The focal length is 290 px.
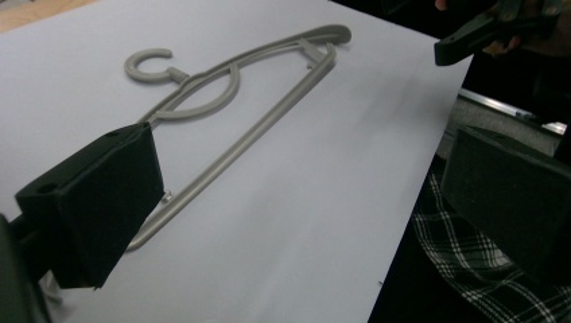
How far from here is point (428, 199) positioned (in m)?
0.33

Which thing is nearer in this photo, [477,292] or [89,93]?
[477,292]

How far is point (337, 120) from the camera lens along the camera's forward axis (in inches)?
12.58

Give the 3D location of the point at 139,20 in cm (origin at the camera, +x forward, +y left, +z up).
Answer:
(39.7, 20.0, 19.3)

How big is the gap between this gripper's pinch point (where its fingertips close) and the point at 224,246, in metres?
0.14

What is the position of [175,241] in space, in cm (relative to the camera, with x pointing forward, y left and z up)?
(21.7, 8.2, -5.9)

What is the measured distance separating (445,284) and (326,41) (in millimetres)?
326

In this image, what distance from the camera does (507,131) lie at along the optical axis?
4.524ft

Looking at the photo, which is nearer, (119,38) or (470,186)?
(470,186)

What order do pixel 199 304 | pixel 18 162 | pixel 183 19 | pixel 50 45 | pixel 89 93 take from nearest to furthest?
1. pixel 199 304
2. pixel 18 162
3. pixel 89 93
4. pixel 50 45
5. pixel 183 19

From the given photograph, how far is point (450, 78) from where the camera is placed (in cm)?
39.3

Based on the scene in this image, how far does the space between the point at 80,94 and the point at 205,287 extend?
24.1cm

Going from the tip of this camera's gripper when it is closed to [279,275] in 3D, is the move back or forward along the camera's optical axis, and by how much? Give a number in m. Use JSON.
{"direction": "forward", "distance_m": 0.103}

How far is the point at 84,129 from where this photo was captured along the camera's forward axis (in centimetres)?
27.1

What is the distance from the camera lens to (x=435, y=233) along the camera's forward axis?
312 millimetres

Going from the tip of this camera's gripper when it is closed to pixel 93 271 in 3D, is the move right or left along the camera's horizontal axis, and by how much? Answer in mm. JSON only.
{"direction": "left", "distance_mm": 46}

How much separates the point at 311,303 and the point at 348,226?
69mm

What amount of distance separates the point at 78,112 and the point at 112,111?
30mm

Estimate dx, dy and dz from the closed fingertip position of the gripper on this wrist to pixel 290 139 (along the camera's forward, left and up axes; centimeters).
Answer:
(18.6, 0.0, 1.8)

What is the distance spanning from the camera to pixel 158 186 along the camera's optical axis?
0.283ft

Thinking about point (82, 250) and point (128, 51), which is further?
point (128, 51)

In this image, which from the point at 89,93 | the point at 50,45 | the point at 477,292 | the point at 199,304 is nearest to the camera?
the point at 199,304

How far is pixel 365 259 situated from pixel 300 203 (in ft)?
0.22

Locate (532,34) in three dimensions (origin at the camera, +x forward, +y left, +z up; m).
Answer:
(0.207, -0.176, 0.091)

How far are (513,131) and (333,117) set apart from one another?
1.49 m

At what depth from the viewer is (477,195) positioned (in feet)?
0.26

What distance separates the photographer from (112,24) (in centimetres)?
38.4
